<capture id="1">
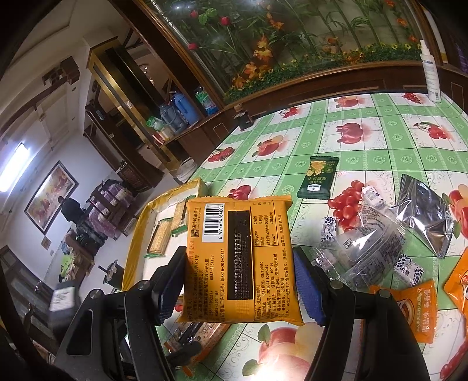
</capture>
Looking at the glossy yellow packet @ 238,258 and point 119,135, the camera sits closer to the glossy yellow packet @ 238,258.
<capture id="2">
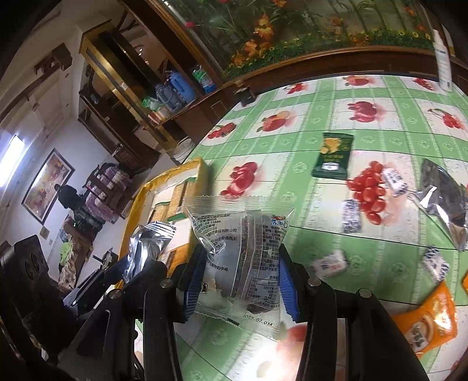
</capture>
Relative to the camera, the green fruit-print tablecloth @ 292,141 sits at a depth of thirty-one centimetres.
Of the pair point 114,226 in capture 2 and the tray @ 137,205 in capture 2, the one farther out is point 114,226 in capture 2.
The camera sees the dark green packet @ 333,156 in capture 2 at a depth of twenty-two centimetres.
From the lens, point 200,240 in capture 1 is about eleven centimetres away.
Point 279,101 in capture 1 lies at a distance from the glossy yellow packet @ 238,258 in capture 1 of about one hundred thirty-one centimetres.
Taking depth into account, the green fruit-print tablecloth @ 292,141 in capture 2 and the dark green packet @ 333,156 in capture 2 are ten centimetres apart.
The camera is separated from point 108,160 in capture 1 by three hundred seventy-three centimetres.
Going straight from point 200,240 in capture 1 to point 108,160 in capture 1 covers five hundred ten centimetres.
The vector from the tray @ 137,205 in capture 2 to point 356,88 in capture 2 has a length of sixty-one centimetres.
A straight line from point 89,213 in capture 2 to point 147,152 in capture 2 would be one hundred ninety-two centimetres long.
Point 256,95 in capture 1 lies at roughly one hundred seventeen centimetres from the camera.
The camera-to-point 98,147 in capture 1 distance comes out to three hundred fifty centimetres.
